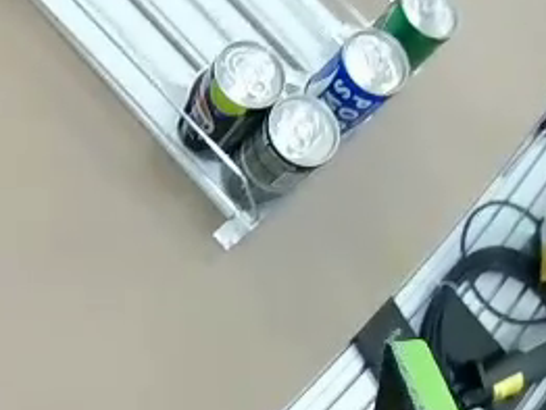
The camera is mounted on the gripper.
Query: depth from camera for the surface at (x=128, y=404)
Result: 54.1 cm
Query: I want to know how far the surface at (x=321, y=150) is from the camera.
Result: 51.4 cm
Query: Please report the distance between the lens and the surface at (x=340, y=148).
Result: 66.6 cm
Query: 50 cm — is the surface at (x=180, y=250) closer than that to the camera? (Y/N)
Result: N
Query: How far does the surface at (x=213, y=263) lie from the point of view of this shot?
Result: 59.6 cm
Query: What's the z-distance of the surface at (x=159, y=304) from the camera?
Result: 57.1 cm
